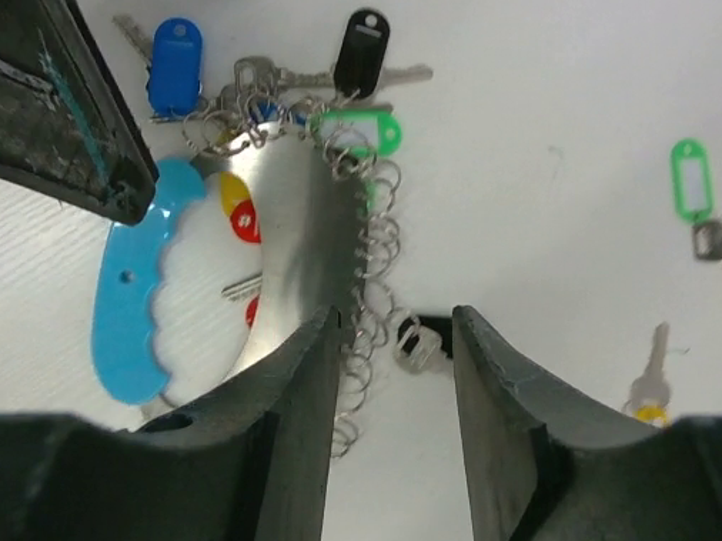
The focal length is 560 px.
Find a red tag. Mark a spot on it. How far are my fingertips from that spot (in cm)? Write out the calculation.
Where the fingertips would meet: at (397, 316), depth ≈ 14.9 cm
Red tag: at (243, 219), depth ≈ 26.9 cm
Forward = object depth - fingertip depth = 26.9 - 14.9 = 12.0 cm
Right of the fingertips ≈ -7.6 cm
Down from the fingertips ≈ -3.3 cm
Distance = √(forward² + right² + down²) = √(12.0² + (-7.6)² + (-3.3)²) = 14.6 cm
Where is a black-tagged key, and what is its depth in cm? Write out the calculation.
Position in the image: (361, 59)
Edge pixels: (351, 96), (372, 10)
Span in pixels = √((372 - 351)² + (96 - 10)²) = 89 px
Actual span ≈ 4.6 cm
Distance = focal length × actual span / span in pixels = 560 × 4.6 / 89 = 28.9 cm
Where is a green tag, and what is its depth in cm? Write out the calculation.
Position in the image: (694, 200)
Edge pixels: (687, 139), (696, 221)
Span in pixels = √((696 - 687)² + (221 - 139)²) = 82 px
Actual span ≈ 4.8 cm
Distance = focal length × actual span / span in pixels = 560 × 4.8 / 82 = 32.8 cm
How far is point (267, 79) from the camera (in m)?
0.272
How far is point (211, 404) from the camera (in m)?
0.082
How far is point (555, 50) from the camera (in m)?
0.304
